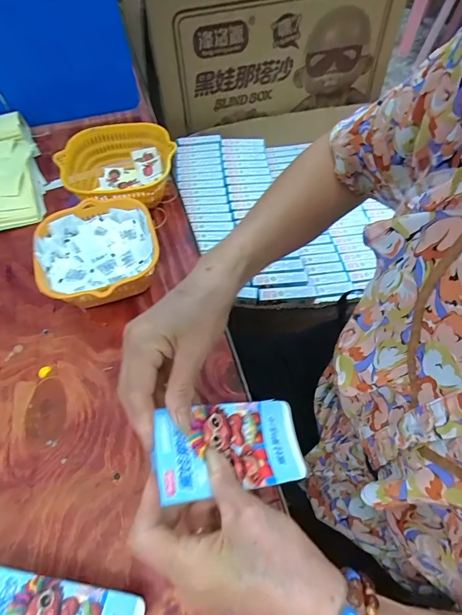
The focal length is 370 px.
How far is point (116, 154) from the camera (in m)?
0.494
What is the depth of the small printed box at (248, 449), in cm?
28.6
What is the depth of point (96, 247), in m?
0.414
